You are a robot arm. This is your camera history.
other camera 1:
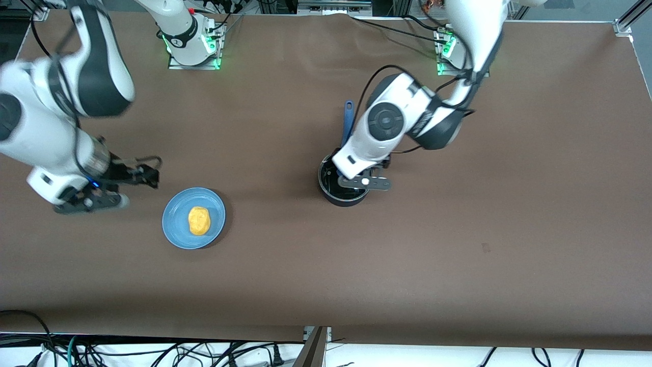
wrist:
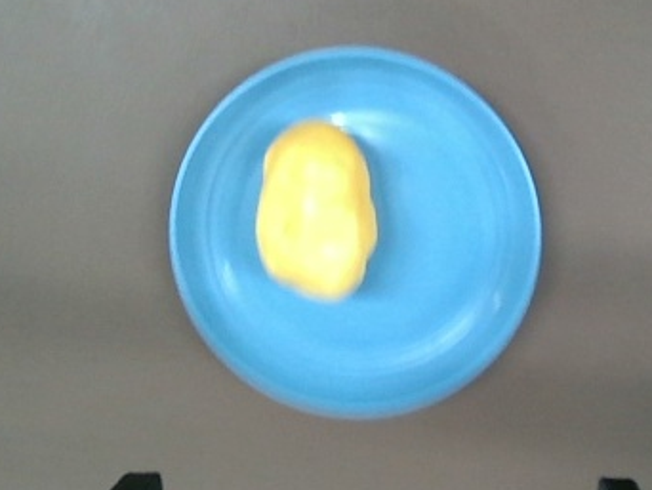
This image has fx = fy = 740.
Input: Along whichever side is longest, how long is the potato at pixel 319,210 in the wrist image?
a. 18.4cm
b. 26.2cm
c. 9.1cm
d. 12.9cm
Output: c.
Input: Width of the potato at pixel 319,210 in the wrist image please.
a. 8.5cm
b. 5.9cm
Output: b.
